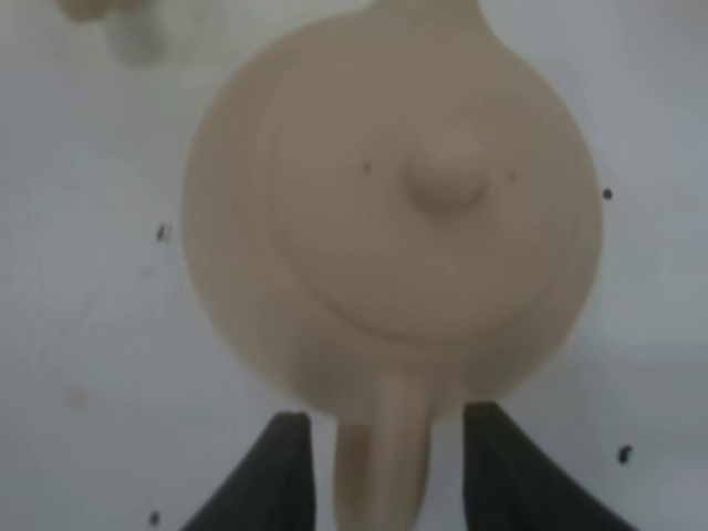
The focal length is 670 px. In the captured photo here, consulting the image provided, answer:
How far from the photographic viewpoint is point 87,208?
18.5 cm

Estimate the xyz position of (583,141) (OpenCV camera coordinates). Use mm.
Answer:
(67, -37, 201)

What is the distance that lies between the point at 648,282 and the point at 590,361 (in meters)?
0.03

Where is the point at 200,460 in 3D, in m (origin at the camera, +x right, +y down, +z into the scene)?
(-0.042, 0.052, 0.182)

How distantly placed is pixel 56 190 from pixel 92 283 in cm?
2.7

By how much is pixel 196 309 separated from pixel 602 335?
0.12 metres

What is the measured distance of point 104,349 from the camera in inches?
7.16

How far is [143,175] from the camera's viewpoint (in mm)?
187

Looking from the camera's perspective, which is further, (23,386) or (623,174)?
(623,174)

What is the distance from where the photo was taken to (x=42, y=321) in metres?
0.18

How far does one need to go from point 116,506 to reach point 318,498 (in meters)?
0.10

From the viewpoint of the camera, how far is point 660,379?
19.9cm

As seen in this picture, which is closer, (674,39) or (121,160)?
(121,160)

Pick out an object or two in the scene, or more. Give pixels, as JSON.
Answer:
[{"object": "teapot", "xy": [387, 210]}, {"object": "loop handle", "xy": [382, 465]}]

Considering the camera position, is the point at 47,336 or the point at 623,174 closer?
the point at 47,336

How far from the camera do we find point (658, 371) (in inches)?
7.83

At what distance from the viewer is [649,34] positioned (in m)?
0.21

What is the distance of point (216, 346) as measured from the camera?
0.18m
